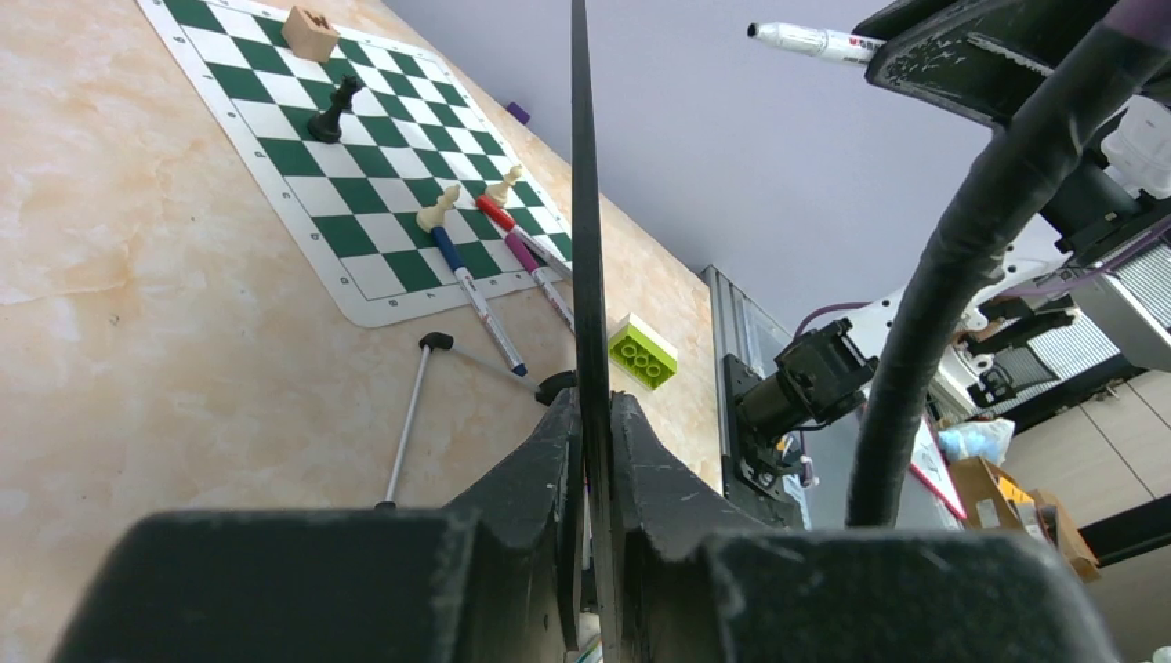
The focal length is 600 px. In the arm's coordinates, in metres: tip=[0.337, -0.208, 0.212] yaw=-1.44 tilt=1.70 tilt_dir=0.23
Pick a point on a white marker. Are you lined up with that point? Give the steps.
White marker: at (840, 47)
Spot straight below the gripper: (310, 661)
Error right in the image: about 0.036 m
Error up in the image: about 0.123 m
Image right, in the arm's axes = (cos(yaw), sin(yaw)) = (cos(-1.44), sin(-1.44)) = (0.130, -0.991)
Image up, in the arm's axes = (-sin(yaw), cos(yaw)) = (0.991, 0.130)
Move = error right * image right + error up * image up = 0.036 * (0.130, -0.991) + 0.123 * (0.991, 0.130) = (0.127, -0.020) m
Goal = tip + move = (0.337, -0.208) + (0.127, -0.020) = (0.464, -0.228) m
Distance to move = sqrt(0.127^2 + (-0.020)^2) = 0.129 m
Lined up (within 0.02 m)? 0.129 >= 0.02, so no
